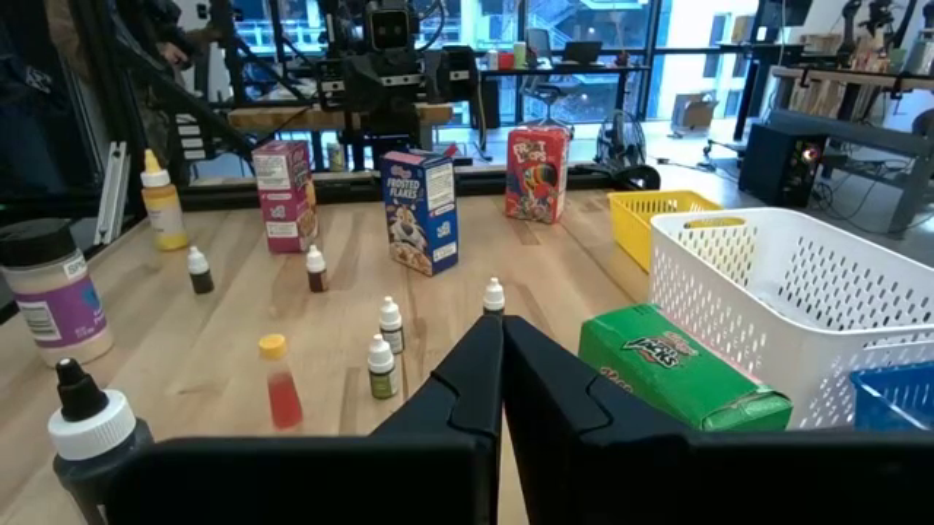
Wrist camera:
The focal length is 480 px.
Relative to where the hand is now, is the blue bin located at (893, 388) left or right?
To reach the blue bin located at (893, 388), the hand has to go right.
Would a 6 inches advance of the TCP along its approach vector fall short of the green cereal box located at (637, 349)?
no
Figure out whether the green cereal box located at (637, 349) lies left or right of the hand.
To line up with the green cereal box located at (637, 349), the gripper must shift right.
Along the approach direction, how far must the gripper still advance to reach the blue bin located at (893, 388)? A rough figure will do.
Projected onto the approach axis, the distance from the fingertips to the blue bin located at (893, 388) comes to 5 inches.
